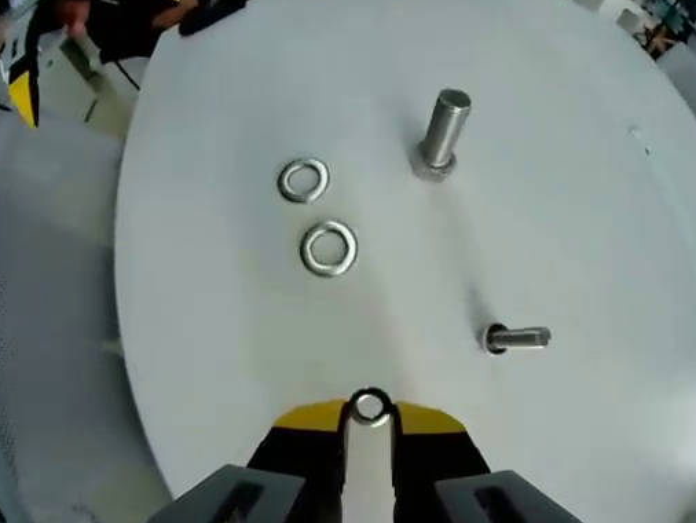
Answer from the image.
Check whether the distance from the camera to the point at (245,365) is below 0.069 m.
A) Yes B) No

B

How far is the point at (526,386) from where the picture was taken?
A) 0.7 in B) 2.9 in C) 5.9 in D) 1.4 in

C

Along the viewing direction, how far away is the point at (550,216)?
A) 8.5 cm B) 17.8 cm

B

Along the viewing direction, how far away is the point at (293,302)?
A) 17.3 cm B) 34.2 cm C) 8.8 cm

A

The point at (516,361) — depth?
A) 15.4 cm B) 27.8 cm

A

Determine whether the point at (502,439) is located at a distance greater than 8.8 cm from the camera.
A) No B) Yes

B

